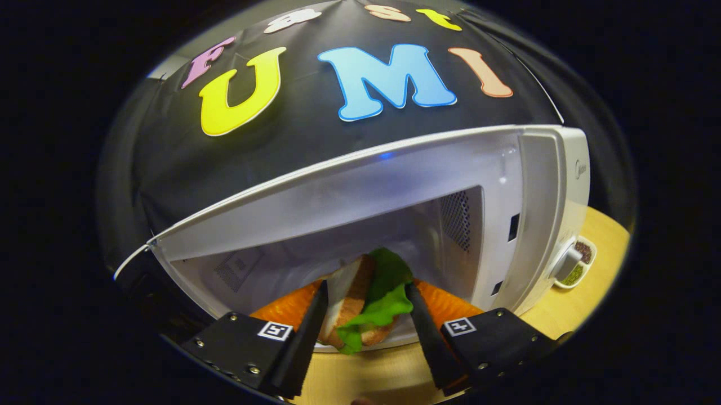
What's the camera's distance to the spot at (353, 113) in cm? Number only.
36.0

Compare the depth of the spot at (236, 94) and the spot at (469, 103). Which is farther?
spot at (469, 103)

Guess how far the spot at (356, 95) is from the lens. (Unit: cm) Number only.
35.0

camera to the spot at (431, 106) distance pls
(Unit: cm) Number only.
36.5

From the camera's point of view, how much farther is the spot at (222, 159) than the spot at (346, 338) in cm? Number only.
24.9

